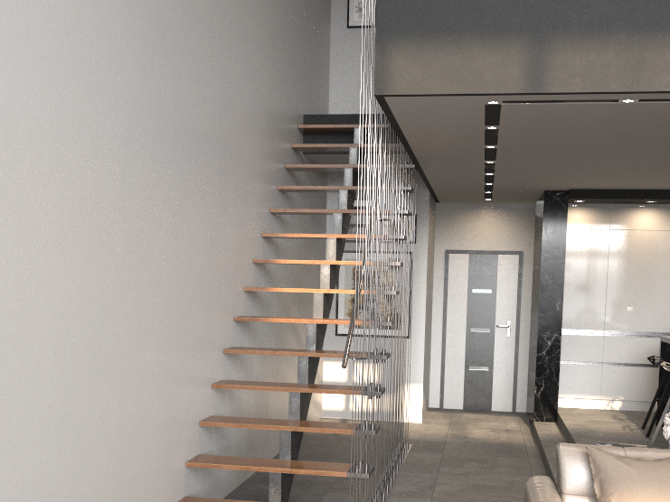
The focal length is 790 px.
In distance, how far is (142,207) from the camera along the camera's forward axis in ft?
14.2

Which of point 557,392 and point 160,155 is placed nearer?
point 160,155

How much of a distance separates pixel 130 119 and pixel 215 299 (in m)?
1.64

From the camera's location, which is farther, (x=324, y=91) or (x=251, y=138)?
(x=324, y=91)

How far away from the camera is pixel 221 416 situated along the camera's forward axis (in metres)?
5.35

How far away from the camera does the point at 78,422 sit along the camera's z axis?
361cm

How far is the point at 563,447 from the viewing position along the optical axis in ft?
12.7

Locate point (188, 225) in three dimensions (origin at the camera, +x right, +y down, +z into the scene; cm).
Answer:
(-91, -15, 501)

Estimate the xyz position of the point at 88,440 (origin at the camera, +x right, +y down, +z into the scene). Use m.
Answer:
(-1.17, 0.90, 3.70)

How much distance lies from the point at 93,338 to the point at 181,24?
2.09 meters

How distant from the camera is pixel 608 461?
365cm

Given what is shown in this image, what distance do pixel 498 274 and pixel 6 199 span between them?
7.69m

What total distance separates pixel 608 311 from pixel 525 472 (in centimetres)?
285

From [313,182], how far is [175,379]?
4137 mm

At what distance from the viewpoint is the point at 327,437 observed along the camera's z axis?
801cm

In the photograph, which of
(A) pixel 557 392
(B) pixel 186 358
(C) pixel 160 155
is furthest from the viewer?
(A) pixel 557 392

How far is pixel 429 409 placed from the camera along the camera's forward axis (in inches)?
393

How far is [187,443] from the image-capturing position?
496 centimetres

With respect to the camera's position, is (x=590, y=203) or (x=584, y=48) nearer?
(x=584, y=48)

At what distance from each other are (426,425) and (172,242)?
496 cm

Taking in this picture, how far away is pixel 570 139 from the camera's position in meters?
5.69

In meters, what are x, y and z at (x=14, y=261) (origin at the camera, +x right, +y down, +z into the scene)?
(-1.26, 0.04, 3.17)

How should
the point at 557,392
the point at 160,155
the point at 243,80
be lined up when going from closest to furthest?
the point at 160,155
the point at 243,80
the point at 557,392
